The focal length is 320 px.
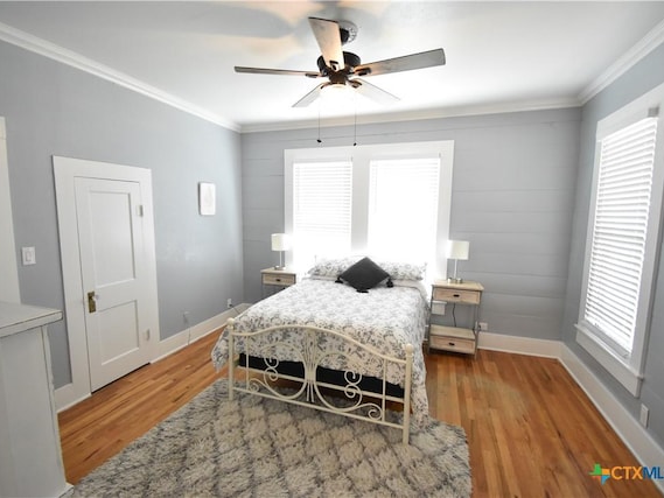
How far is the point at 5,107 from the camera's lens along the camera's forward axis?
204cm

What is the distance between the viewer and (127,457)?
1.98 meters

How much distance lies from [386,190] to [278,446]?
2.90 metres

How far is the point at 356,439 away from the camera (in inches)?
87.7

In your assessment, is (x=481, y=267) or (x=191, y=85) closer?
(x=191, y=85)

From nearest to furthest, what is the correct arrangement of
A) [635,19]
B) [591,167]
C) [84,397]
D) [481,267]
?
[635,19], [84,397], [591,167], [481,267]

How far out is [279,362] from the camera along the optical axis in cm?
253

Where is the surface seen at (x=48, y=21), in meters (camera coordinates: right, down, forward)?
(-1.79, -1.43, 1.95)

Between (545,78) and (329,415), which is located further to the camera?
(545,78)

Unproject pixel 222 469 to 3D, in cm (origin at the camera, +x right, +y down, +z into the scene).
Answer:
(-66, 133, 192)

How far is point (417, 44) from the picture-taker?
2314 mm

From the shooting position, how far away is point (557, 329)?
358cm

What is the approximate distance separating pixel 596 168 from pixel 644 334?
149 centimetres

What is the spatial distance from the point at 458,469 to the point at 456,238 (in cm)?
239

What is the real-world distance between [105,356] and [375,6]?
3.38 meters

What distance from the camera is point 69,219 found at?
2.44 metres

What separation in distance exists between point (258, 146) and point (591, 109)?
12.1 feet

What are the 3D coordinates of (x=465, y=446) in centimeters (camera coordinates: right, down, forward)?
(88, 131, 221)

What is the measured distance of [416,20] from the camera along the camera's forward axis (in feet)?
6.62

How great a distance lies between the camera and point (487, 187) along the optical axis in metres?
3.66

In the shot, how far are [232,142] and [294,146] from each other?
0.86 meters

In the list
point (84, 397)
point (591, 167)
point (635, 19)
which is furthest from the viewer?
point (591, 167)

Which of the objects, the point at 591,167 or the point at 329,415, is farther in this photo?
the point at 591,167
